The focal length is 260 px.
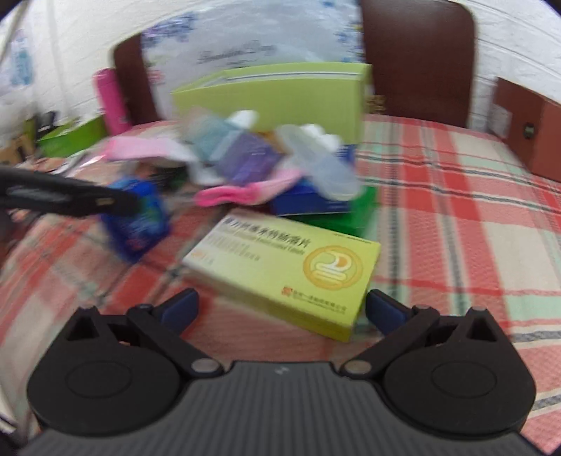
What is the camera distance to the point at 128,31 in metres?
0.442

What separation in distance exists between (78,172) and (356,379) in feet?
1.861

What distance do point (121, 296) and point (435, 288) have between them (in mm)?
229

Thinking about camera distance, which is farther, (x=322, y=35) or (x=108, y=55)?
(x=108, y=55)

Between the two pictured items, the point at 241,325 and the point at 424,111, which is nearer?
the point at 241,325

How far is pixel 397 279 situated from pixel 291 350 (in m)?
0.084

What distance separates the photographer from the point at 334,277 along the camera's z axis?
0.129 metres

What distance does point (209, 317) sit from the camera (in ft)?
0.507

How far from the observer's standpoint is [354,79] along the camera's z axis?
9.55 inches

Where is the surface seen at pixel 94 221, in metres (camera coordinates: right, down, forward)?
(-0.227, -0.008, 0.257)

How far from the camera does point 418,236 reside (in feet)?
0.617

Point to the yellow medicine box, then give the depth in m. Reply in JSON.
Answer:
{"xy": [284, 272], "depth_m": 0.138}

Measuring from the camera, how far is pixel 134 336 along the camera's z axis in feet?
0.247

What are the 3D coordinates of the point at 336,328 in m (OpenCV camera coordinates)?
(0.027, 0.050, 0.122)

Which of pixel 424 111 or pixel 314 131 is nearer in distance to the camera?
pixel 314 131

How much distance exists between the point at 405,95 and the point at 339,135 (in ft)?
0.668

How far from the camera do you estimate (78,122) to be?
1.947ft

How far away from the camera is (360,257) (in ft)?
0.447
